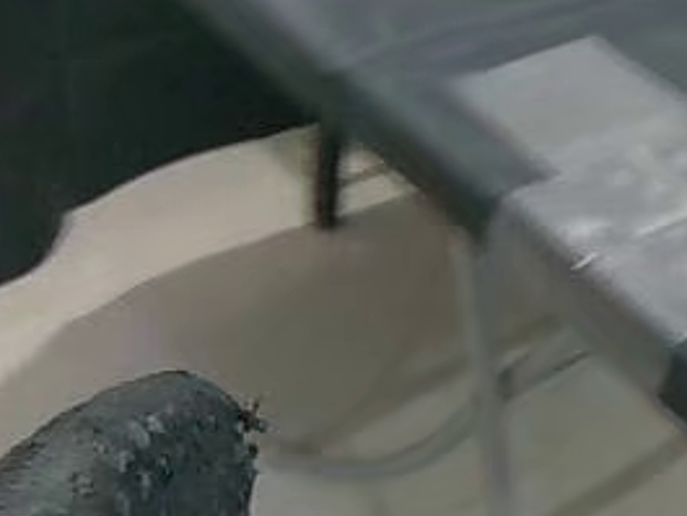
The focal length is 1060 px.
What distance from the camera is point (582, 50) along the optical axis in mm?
296

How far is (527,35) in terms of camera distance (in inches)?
11.86

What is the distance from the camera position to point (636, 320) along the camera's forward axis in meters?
0.212

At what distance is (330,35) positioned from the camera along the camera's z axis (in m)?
0.295

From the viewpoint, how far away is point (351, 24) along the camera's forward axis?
0.981ft

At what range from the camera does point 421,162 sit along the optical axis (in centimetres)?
26.5

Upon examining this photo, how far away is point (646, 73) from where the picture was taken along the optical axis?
0.286 meters

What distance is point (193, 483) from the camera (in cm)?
9.1
